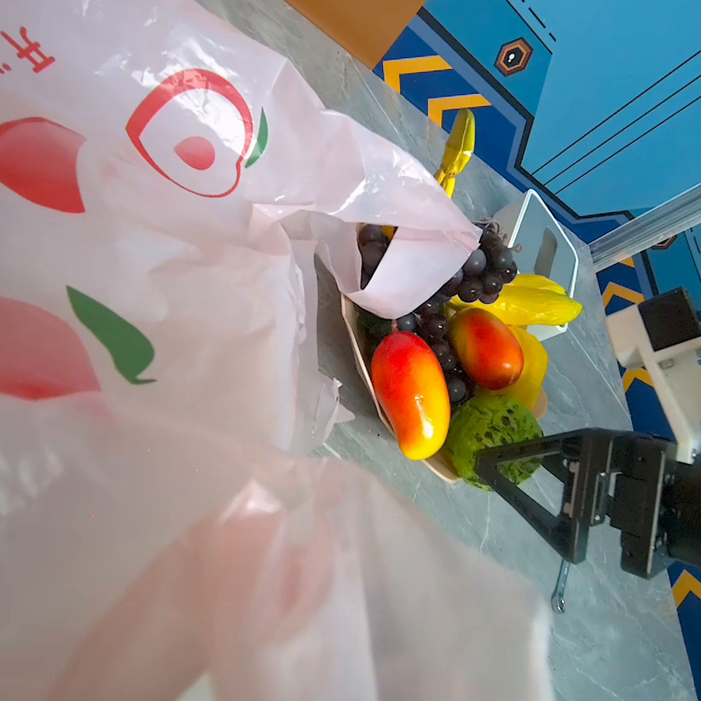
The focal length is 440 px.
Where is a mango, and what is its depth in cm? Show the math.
Position in the image: (409, 383)
Opposite edges: (392, 332), (433, 454)
Span in pixels = √((433 - 392)² + (454 - 332)²) = 129 px
Physical span ≈ 8.3 cm
Distance = focal length × physical span / span in pixels = 440 × 8.3 / 129 = 28.3 cm
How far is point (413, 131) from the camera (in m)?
0.574
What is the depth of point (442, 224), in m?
0.269
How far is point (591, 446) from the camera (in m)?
0.232
